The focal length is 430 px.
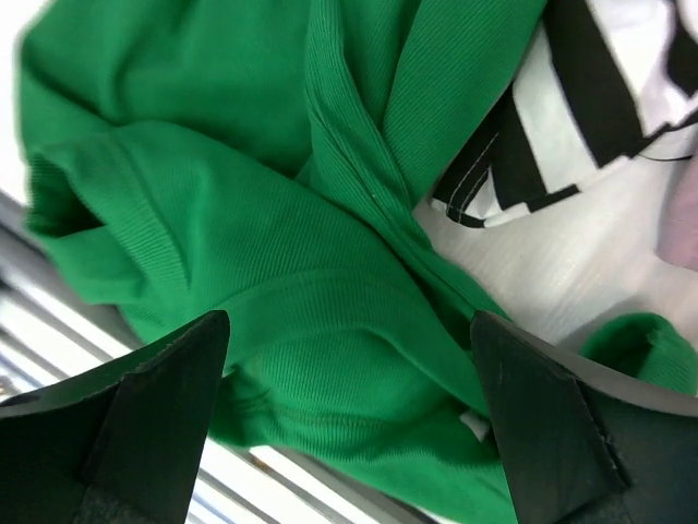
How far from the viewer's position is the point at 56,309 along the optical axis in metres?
0.254

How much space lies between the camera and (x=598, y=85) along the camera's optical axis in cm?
15.1

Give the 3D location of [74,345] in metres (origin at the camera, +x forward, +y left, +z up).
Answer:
(0.256, 0.169, -0.048)

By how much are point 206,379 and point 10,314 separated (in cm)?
21.2

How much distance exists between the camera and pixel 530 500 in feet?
0.337

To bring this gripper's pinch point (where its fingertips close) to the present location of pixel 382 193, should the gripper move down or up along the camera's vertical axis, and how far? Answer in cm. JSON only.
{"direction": "up", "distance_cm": 4.9}

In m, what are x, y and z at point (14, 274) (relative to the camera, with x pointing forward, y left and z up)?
(0.253, 0.203, -0.005)

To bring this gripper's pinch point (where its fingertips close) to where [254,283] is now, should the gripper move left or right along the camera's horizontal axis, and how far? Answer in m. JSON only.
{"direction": "left", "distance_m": 0.036}

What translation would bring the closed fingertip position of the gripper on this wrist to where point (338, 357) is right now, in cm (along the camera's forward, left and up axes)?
(3.3, 0.5, -1.9)

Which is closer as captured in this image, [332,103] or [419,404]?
[332,103]

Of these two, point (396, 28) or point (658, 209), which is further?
point (658, 209)

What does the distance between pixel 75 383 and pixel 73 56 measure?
177 millimetres

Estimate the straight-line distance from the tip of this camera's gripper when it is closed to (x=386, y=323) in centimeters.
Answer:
2.0

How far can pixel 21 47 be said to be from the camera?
191mm

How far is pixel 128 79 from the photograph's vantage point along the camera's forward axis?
0.652 feet

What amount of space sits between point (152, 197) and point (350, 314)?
95 millimetres

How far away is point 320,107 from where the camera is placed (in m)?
0.170

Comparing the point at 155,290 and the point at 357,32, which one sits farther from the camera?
the point at 155,290

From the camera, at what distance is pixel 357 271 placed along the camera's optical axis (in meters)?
0.169

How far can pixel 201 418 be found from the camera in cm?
12.5

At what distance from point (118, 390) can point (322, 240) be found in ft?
0.330

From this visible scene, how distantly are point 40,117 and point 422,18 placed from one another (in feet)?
0.591

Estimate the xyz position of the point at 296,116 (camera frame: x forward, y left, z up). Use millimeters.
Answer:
(196, 26, 69)

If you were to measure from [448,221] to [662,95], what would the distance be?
3.64 inches

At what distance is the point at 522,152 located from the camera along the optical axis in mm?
172

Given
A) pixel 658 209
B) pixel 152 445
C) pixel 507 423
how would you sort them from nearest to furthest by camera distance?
pixel 152 445, pixel 507 423, pixel 658 209

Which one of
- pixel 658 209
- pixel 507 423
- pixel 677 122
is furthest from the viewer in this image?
pixel 658 209
